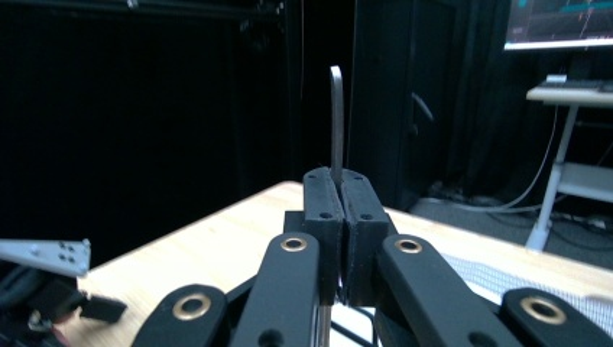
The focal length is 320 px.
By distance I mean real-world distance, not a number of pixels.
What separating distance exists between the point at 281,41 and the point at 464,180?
1399 millimetres

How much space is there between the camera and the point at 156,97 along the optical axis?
1.121 metres

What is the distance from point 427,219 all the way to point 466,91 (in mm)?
793

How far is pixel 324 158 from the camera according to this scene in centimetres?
159.8

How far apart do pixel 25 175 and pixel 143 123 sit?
1.195ft

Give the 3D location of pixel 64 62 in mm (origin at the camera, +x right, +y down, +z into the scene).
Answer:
(-692, -316, 892)

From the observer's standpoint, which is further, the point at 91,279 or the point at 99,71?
the point at 99,71

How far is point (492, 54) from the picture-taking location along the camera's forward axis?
169.1 centimetres

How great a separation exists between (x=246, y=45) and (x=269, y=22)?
141 millimetres

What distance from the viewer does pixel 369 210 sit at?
0.266 ft

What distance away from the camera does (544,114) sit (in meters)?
1.594

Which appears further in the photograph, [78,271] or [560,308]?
[78,271]

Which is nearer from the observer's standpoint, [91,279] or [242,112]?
[91,279]

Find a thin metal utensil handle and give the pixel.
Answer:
(336, 123)

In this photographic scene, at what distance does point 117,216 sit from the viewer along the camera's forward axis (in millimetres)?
1101

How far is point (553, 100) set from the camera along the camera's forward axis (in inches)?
43.49

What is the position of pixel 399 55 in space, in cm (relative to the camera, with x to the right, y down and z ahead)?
(41.6, -52.2, 139.1)

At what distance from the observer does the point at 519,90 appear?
164.6 cm
